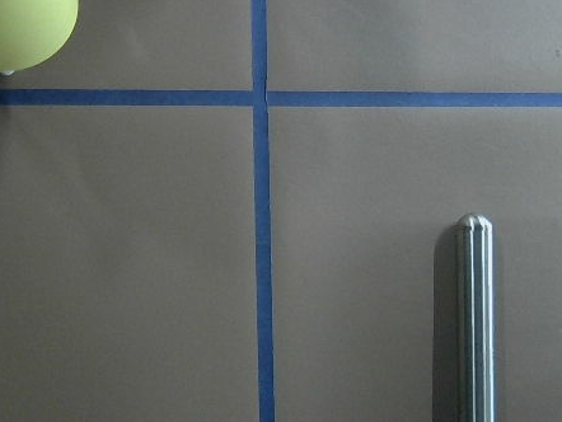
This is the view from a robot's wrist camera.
The range from the camera to point (127, 52) is 38 centimeters.
The depth of point (346, 61) is 39 centimeters.
Taking depth into account, point (435, 247) and point (418, 64) are 12 centimeters apart.
The z-distance from the camera to point (412, 188) is 39 centimeters.
The distance from the camera to point (370, 169) comes out to 39 centimeters.
Seen from the camera, point (136, 131) lies at a depth of 38 centimeters.
In camera coordinates, point (418, 64) has a depth of 39 centimeters.
The camera is separated from point (435, 247) by 39 centimeters.
